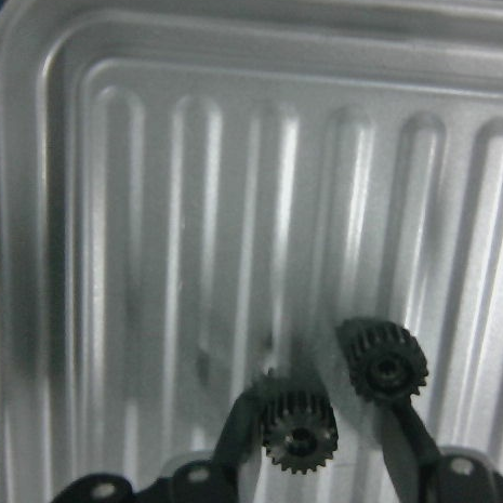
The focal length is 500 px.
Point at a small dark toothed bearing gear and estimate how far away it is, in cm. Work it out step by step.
Position in the image: (298, 421)
Edges: (299, 391), (299, 471)
Span in pixels = 471 − 391 = 80 px
True span ≈ 2.1 cm
Distance from the camera = focal length × true span ÷ span in pixels = 500 × 2.1 ÷ 80 = 13.1 cm
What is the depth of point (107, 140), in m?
0.13
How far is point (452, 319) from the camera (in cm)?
14.4
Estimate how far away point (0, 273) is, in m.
0.13
